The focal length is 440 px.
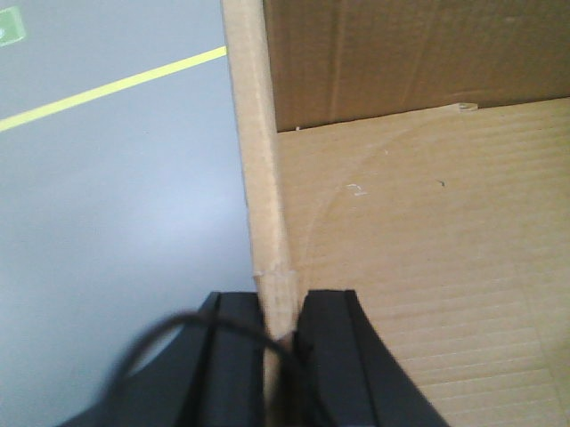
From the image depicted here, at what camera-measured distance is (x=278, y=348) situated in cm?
9.0

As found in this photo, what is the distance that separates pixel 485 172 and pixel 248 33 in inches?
10.73

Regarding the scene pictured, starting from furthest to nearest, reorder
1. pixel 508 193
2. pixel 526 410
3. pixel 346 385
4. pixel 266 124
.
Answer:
pixel 508 193, pixel 526 410, pixel 266 124, pixel 346 385

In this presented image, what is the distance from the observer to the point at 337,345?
0.264 ft

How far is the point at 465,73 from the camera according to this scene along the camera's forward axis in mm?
315

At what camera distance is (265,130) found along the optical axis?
0.107m

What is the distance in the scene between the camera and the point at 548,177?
0.325m

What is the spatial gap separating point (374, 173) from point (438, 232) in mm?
61

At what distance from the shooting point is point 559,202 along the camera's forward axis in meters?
0.316

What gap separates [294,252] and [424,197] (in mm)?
104

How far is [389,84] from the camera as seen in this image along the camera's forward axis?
0.318 meters

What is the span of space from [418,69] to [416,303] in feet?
0.524

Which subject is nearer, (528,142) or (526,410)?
(526,410)

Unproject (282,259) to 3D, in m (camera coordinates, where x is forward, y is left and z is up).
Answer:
(0.097, -0.002, -0.014)

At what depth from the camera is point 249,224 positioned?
0.331 ft

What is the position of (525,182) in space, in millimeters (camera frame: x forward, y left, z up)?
(323, -183, 8)

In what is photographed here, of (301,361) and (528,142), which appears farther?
(528,142)
